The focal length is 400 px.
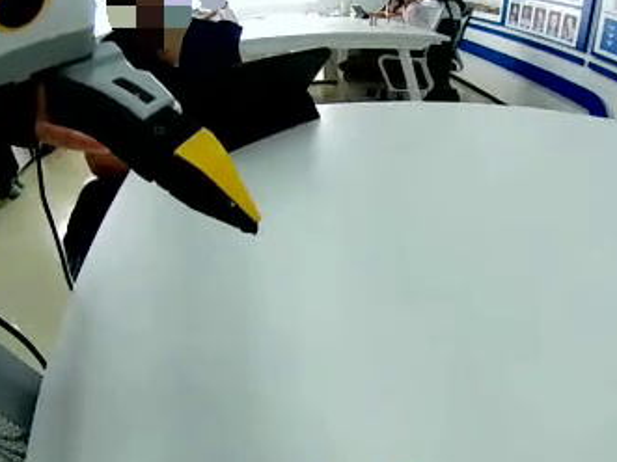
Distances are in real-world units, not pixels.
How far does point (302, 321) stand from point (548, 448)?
0.586ft

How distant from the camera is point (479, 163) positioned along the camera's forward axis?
18.34 inches

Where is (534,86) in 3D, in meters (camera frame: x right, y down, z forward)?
(1.790, -1.279, 2.735)

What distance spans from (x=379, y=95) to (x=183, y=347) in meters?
2.47

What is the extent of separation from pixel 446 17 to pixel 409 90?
659 mm

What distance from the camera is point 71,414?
206mm

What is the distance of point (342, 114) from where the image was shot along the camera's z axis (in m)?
0.63

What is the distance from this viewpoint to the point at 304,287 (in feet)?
0.96

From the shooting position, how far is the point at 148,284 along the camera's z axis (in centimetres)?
30.9

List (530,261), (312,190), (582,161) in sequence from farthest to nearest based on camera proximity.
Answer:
1. (582,161)
2. (312,190)
3. (530,261)

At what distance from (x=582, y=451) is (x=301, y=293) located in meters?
0.22

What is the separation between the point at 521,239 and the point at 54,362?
1.348 feet

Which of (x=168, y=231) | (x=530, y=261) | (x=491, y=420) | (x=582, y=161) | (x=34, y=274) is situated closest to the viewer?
(x=491, y=420)

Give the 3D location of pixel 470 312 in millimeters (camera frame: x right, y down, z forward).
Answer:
(115, 56, 259)

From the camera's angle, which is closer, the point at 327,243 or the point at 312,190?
the point at 327,243

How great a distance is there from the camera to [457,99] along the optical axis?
98.86 inches

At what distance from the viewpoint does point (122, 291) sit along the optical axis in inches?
11.91

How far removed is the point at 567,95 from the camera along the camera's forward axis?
7.717 feet

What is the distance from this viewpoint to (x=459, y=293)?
0.28m

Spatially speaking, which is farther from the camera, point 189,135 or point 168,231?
point 168,231

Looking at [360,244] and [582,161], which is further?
[582,161]

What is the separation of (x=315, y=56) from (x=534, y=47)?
120.17 inches

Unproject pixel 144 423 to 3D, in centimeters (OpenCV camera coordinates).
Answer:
(-10.3, 11.0, 20.2)
